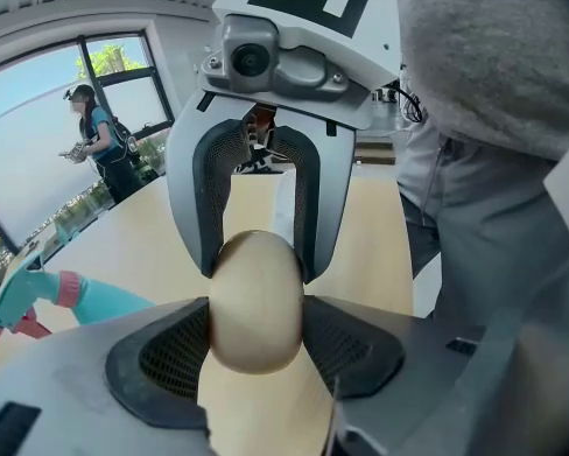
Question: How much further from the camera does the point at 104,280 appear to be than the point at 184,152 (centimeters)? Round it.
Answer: Approx. 18 centimeters

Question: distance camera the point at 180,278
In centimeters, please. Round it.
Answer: Approx. 26 centimeters

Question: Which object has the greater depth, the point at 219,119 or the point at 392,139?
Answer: The point at 392,139

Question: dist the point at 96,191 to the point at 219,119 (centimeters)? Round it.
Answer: Approx. 249 centimeters

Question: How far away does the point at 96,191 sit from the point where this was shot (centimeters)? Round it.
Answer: Approx. 132 centimeters

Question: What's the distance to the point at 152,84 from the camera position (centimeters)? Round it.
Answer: Approx. 156 centimeters

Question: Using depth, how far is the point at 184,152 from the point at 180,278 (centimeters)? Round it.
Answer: Approx. 25 centimeters

